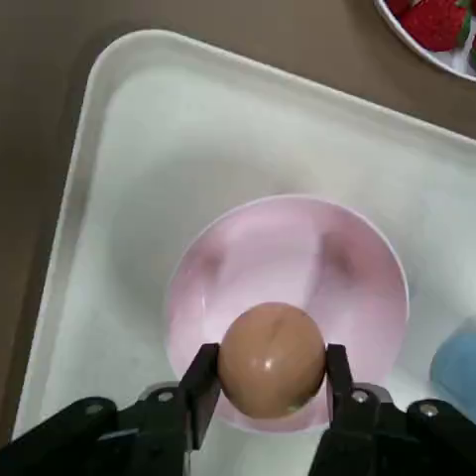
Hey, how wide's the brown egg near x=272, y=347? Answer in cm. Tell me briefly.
From the image, the width of the brown egg near x=272, y=347 is estimated at 3.8cm.
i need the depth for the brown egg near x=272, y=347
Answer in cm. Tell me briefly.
In camera coordinates, the brown egg near x=272, y=347 has a depth of 13.2cm.
